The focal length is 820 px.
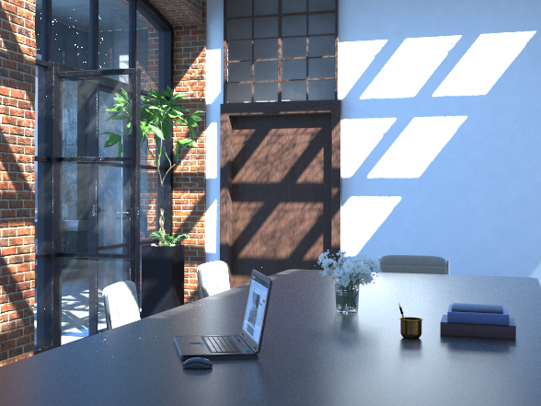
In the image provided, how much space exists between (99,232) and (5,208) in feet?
4.67

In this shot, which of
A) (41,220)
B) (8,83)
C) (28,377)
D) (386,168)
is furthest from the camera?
(386,168)

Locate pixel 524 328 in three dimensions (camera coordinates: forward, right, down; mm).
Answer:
(3640, 1110, 547)

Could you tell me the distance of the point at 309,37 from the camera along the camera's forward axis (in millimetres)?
9094

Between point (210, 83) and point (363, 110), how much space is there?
183 centimetres

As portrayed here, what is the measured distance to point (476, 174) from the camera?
28.4 ft

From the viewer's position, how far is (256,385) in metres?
2.48

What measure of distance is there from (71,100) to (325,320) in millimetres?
4090

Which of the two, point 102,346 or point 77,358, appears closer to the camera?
point 77,358

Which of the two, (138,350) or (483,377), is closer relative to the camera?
(483,377)

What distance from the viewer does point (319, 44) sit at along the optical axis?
29.7 feet

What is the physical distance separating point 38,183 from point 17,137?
3.92 ft

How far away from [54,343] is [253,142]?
3.48 m

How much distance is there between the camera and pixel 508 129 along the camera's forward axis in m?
8.58

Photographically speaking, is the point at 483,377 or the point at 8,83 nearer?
the point at 483,377

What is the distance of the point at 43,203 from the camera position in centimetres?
698

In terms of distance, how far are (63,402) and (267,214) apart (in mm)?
7147

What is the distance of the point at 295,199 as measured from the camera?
9.25 m

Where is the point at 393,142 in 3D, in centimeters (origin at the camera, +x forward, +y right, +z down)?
(890, 132, -66)

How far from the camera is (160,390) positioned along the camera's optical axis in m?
2.39

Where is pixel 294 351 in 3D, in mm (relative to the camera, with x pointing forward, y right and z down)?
(3036, 89, 548)

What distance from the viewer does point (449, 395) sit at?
7.87 feet

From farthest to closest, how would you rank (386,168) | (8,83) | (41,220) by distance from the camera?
(386,168) → (41,220) → (8,83)
